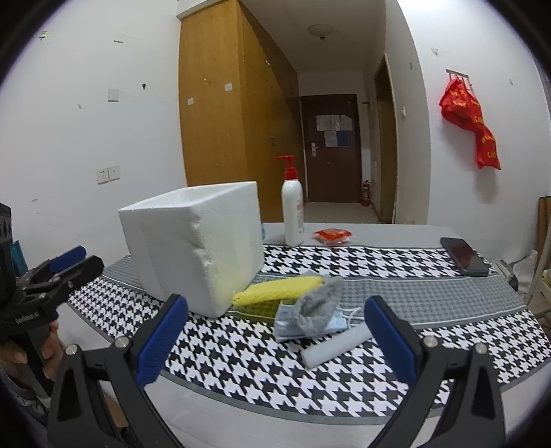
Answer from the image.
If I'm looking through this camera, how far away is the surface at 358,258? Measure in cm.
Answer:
39.4 centimeters
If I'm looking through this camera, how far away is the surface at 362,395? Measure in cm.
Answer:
13.8 centimeters
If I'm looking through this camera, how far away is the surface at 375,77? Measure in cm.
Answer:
202.2 centimeters
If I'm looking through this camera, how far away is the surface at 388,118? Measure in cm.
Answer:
219.4 centimeters
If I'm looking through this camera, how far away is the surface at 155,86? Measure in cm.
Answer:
118.7 centimeters
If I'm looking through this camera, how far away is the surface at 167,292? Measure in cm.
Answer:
28.5 centimeters
